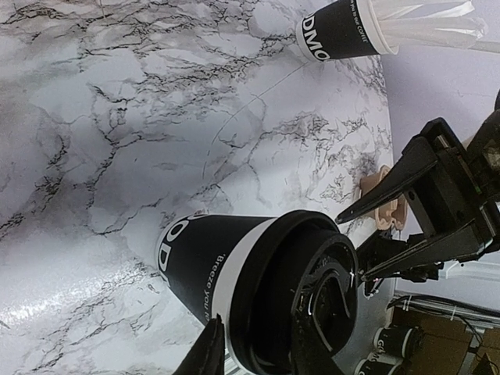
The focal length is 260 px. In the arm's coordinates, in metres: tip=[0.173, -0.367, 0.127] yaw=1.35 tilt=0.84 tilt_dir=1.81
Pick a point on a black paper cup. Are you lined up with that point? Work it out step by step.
Black paper cup: pixel (342, 30)
Where the gripper would land if lowered vertically: (257, 330)
Error right in the image ~ 0.184 m
Error up in the image ~ 0.210 m
Image right, in the arm's axes = (cos(yaw), sin(yaw)) = (cos(1.35), sin(1.35)) = (0.219, 0.976)
Image up, in the arm's axes = (-sin(yaw), cos(yaw)) = (-0.976, 0.219)
Move = error right * image right + error up * image up = 0.184 * (0.219, 0.976) + 0.210 * (-0.976, 0.219) = (-0.165, 0.226) m
New position = tip + move = (0.173, -0.367) + (-0.165, 0.226) = (0.008, -0.141) m
Distance to move = sqrt((-0.165)**2 + 0.226**2) = 0.280 m
Lined up (within 0.02 m)? 0.280 >= 0.02, so no
